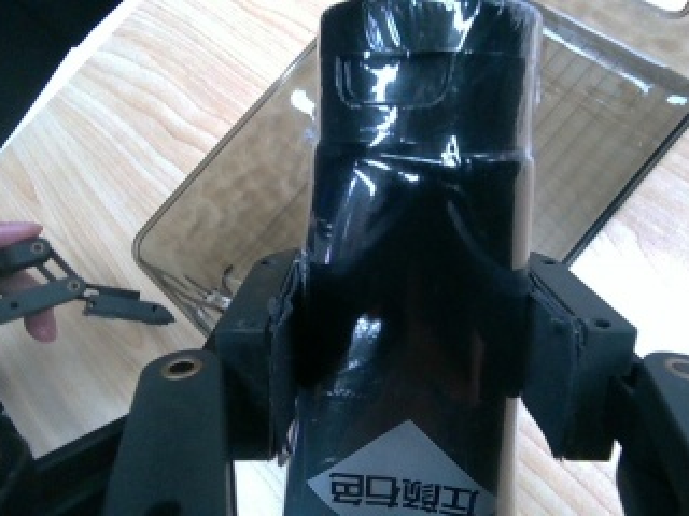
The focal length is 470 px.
Which of the spot at (218, 54) or the spot at (259, 115) is the shorter distance from the camera? spot at (259, 115)
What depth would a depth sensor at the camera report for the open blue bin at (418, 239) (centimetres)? Open blue bin not visible
Point to the bottle. (418, 205)
